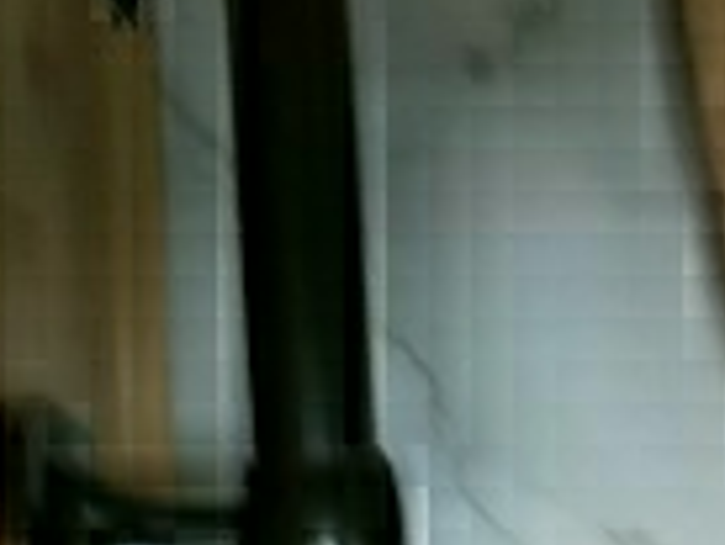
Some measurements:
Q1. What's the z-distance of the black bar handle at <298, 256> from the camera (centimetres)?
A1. Around 26.7cm.

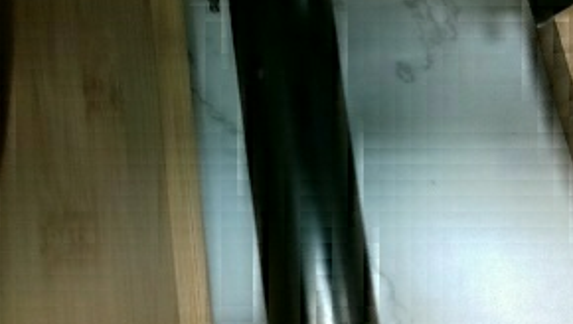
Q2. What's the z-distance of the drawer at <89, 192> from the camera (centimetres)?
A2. Around 13.6cm.

